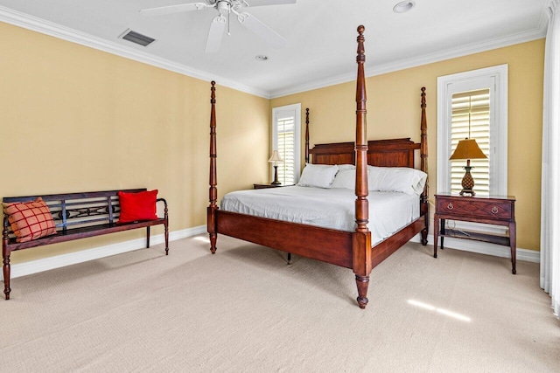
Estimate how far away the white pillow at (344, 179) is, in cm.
411.7
